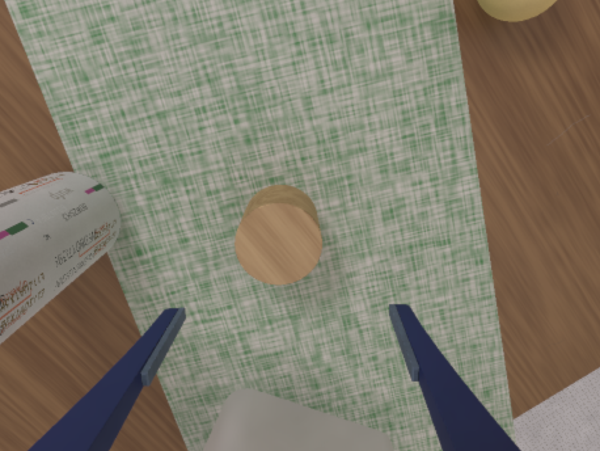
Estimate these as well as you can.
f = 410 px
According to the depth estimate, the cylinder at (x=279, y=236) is 20.5 cm from the camera.
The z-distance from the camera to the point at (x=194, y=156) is 23.3 cm.
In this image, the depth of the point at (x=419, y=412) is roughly 29.2 cm.
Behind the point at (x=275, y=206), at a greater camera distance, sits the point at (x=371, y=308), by 6.5 cm.
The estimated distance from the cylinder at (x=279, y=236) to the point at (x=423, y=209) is 9.4 cm.
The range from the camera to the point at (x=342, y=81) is 22.0 cm.
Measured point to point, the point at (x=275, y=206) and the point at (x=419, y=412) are 19.1 cm apart.
